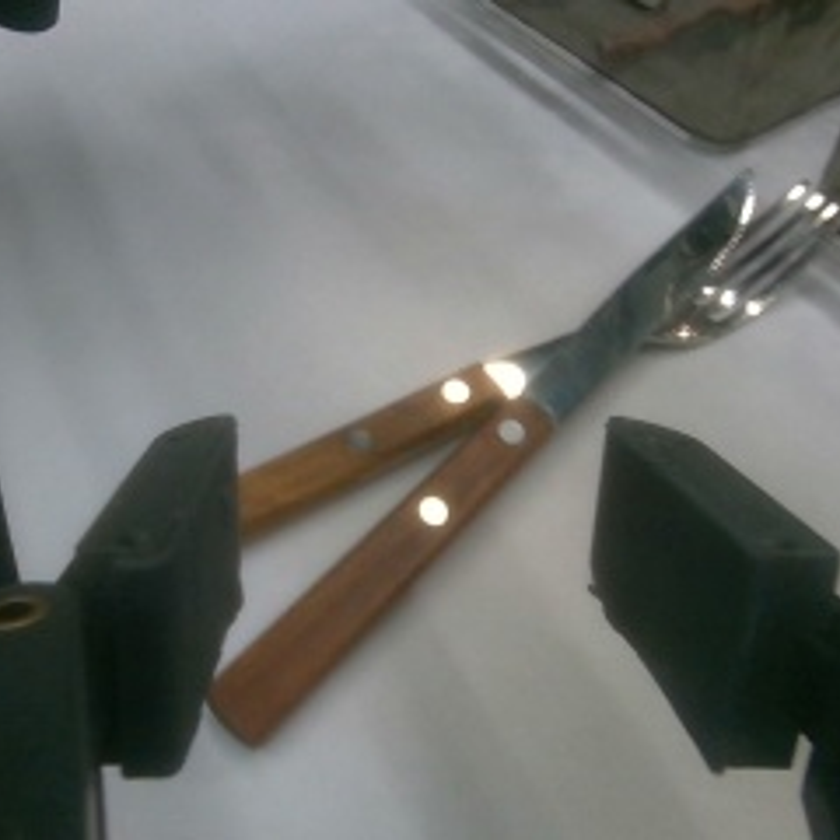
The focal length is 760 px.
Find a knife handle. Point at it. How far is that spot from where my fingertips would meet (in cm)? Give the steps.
Where the fingertips would meet: pixel (409, 464), depth ≈ 11.2 cm
Knife handle: pixel (285, 663), depth ≈ 15.4 cm
Forward = object depth - fingertip depth = 15.4 - 11.2 = 4.2 cm
Right of the fingertips ≈ -2.2 cm
Down from the fingertips ≈ 4.3 cm
Total distance = sqrt(forward^2 + right^2 + down^2) = sqrt(4.2^2 + (-2.2)^2 + 4.3^2) = 6.4 cm
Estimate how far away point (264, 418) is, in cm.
20.4
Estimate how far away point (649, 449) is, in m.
0.087
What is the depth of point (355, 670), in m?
0.162
